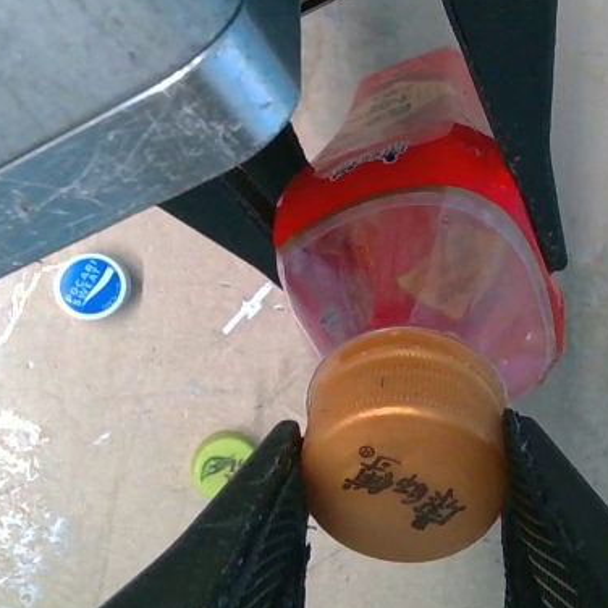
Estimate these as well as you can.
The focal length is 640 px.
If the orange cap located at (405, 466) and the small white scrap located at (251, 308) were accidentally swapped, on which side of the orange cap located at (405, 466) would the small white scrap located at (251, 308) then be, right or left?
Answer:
Right
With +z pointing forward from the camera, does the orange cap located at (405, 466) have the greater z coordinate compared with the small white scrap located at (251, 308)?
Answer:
No
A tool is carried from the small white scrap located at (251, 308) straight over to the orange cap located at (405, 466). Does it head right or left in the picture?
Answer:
Right
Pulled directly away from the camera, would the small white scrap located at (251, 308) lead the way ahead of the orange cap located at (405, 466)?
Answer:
Yes
